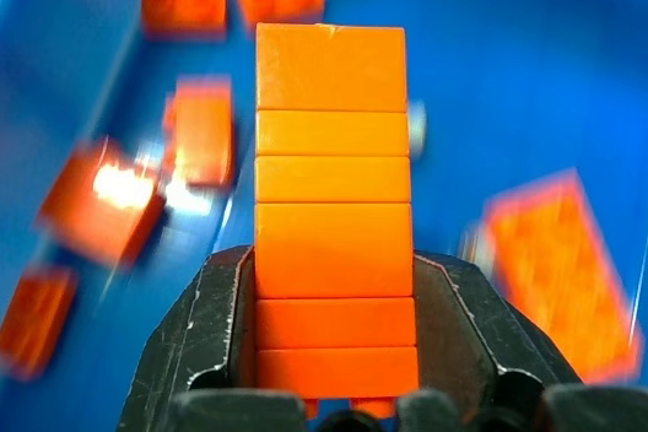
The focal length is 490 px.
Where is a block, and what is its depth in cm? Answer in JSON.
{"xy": [330, 193], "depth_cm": 9.7}
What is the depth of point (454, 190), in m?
0.174
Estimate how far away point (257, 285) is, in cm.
9.4
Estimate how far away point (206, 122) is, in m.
0.155
